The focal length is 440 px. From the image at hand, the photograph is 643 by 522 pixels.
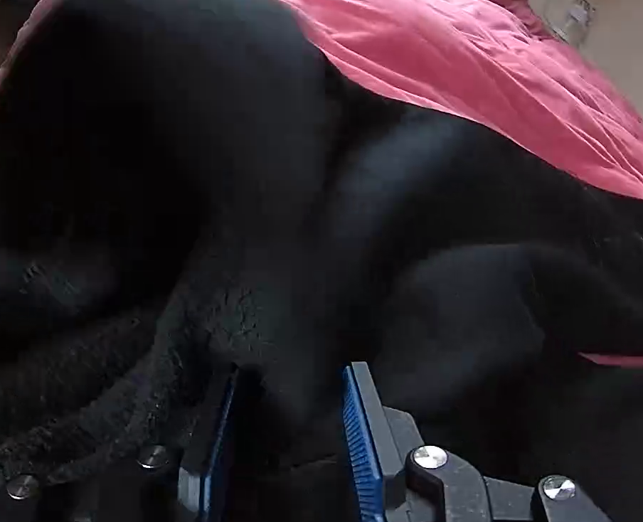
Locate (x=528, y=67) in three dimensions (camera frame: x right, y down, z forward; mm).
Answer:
(295, -268, 521)

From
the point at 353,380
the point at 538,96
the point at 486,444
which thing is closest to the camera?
the point at 353,380

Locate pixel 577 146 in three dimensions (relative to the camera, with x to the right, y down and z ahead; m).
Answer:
(0.308, -0.133, 0.444)

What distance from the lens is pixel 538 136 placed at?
0.419m

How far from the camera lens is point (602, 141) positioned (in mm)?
524

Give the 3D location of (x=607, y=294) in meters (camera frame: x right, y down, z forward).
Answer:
(0.182, 0.021, 0.233)

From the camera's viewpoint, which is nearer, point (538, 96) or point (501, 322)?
point (501, 322)

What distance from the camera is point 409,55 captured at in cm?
35.6

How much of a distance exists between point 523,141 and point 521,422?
0.319 m

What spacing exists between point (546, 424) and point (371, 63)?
11.58 inches

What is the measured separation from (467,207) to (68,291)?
186 mm

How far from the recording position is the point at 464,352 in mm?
186

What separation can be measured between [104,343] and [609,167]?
0.570 meters

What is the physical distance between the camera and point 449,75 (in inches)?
14.69

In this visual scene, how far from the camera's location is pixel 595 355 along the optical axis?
8.80 inches

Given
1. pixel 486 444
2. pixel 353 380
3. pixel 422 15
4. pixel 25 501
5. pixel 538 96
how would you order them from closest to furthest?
pixel 25 501 < pixel 353 380 < pixel 486 444 < pixel 422 15 < pixel 538 96

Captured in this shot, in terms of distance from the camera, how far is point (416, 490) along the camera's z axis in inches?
2.86

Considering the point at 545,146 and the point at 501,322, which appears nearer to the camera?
the point at 501,322

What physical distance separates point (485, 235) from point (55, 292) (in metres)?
0.196

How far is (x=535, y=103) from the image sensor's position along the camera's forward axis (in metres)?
0.427

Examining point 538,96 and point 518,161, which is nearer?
point 518,161

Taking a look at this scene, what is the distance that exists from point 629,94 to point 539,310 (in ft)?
8.138

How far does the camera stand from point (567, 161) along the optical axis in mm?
429
